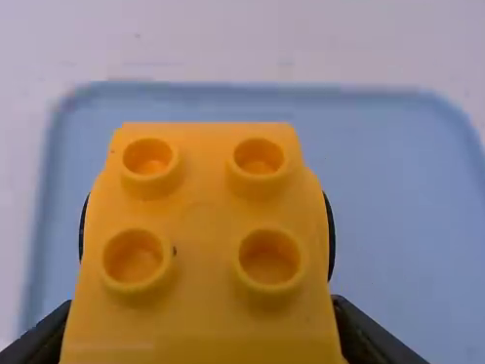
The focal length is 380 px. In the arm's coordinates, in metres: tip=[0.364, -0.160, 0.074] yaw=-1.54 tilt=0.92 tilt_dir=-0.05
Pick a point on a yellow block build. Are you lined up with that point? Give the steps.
Yellow block build: at (197, 268)
Where the gripper would land, going straight down: (204, 319)
Offset right in the image ≈ -0.004 m
Offset up in the image ≈ 0.005 m
Image right, in the arm's axes = (cos(yaw), sin(yaw)) = (cos(-1.54), sin(-1.54)) = (0.031, -1.000)
Image up, in the arm's axes = (-sin(yaw), cos(yaw)) = (1.000, 0.031)
Move = offset right * image right + offset up * image up = -0.004 * (0.031, -1.000) + 0.005 * (1.000, 0.031) = (0.005, 0.004) m
Goal = tip + move = (0.364, -0.160) + (0.005, 0.004) = (0.369, -0.156) m
Length of the move = sqrt(0.005^2 + 0.004^2) = 0.006 m
Lined up (within 0.02 m)? 0.006 < 0.02, so yes
